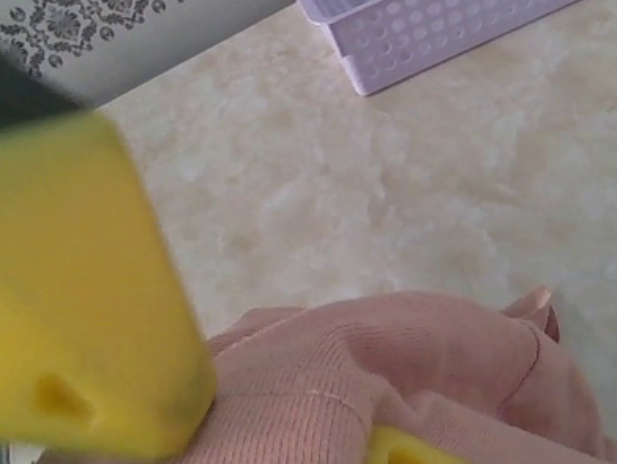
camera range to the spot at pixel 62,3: 23.9 in
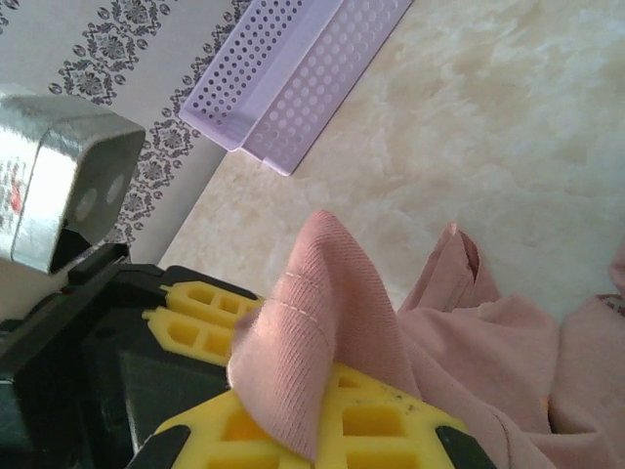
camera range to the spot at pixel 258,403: 2.5 in
